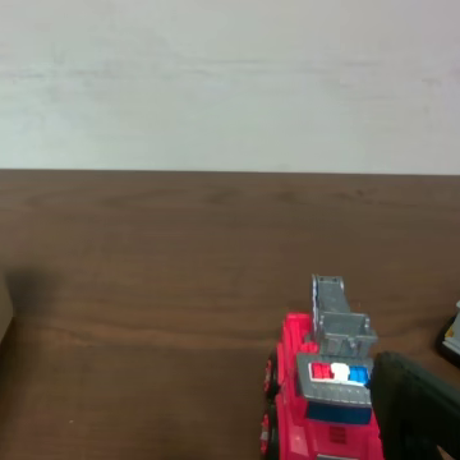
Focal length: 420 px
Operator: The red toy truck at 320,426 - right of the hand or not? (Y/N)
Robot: Y
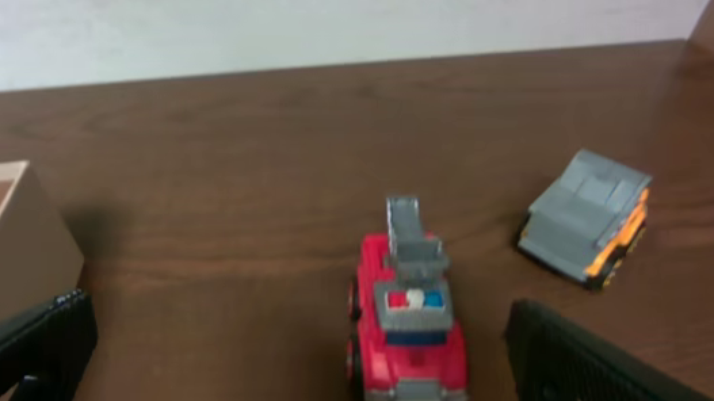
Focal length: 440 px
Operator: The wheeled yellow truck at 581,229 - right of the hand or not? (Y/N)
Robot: Y
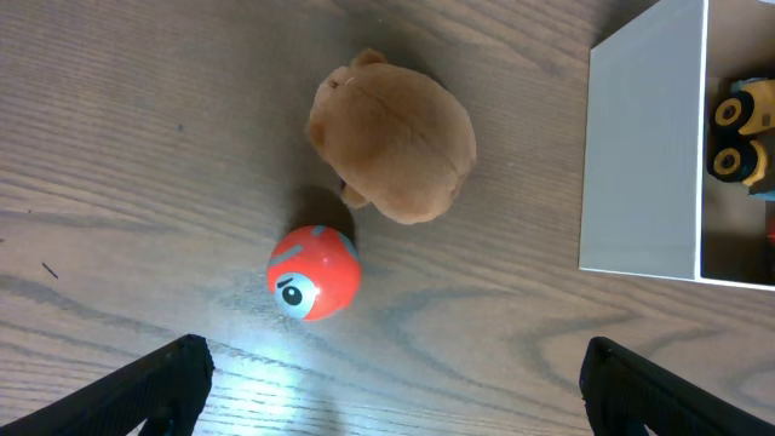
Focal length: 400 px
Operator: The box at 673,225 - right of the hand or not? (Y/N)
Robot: Y
